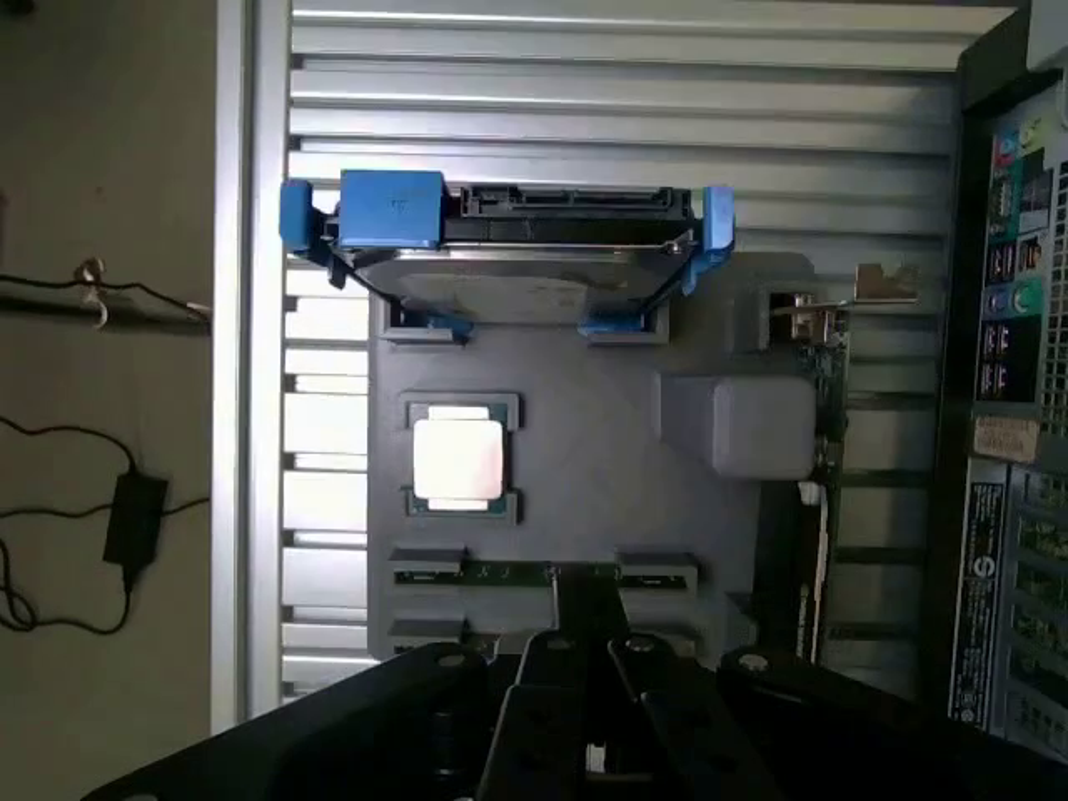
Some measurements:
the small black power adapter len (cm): 21
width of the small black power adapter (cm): 9
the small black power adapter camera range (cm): 118
